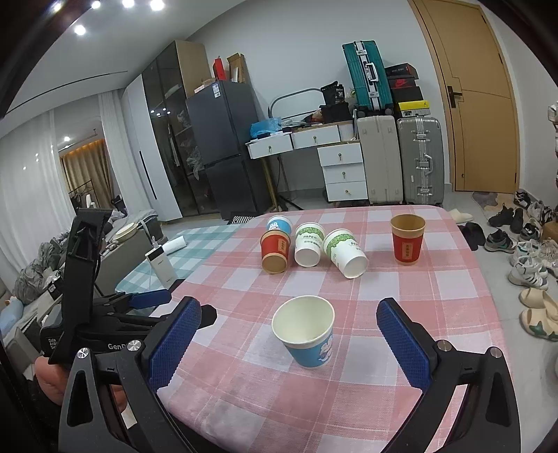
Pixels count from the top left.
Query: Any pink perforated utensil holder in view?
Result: no
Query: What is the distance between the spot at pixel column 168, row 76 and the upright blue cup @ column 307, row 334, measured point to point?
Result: 322.5 centimeters
